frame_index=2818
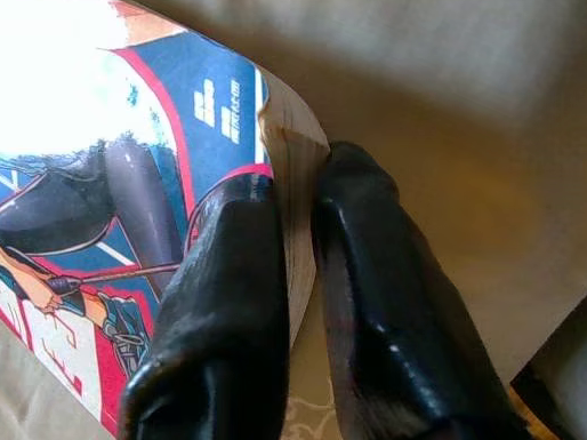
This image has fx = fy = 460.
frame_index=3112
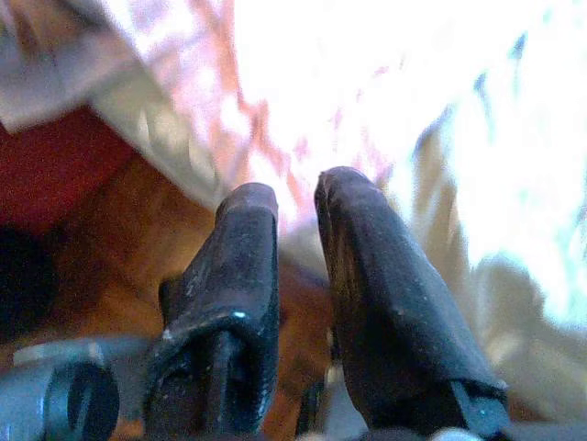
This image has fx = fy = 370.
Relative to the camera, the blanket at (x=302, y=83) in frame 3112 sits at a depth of 232 mm.
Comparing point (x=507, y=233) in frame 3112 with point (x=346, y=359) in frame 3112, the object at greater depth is point (x=507, y=233) in frame 3112.
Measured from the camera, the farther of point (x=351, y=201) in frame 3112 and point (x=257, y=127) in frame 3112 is point (x=257, y=127) in frame 3112.
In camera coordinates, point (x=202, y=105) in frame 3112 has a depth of 255 mm.
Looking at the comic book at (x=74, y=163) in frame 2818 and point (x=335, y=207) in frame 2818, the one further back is the comic book at (x=74, y=163) in frame 2818.
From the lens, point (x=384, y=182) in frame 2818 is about 79 mm away.
